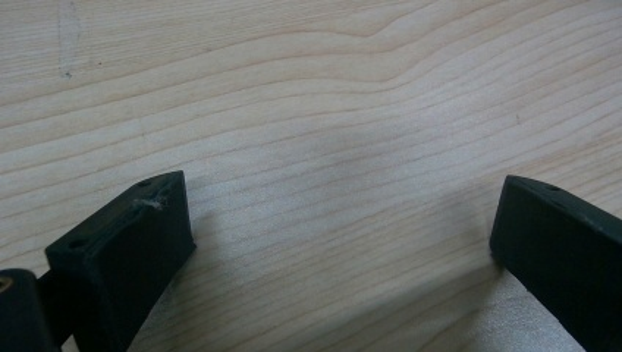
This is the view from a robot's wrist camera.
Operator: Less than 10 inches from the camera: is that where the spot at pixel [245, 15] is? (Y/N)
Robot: Y.
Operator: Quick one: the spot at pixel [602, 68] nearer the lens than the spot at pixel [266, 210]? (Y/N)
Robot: N.
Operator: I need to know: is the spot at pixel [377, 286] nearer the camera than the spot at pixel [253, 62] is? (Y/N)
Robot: Y.
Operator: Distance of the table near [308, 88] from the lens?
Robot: 4.7 inches.
